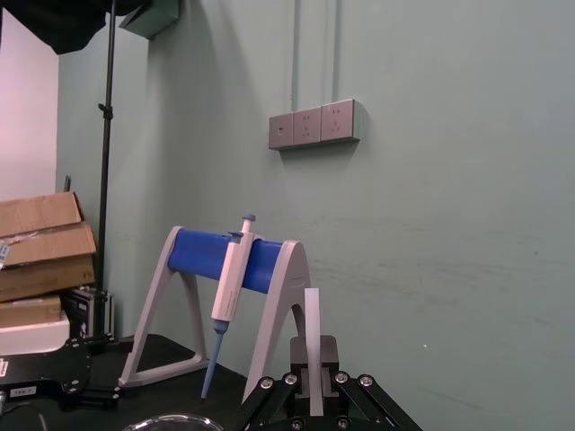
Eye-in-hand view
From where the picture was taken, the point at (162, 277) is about 0.6 m away.
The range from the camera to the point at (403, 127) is 0.7 m.
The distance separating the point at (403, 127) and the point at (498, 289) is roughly 0.4 m.
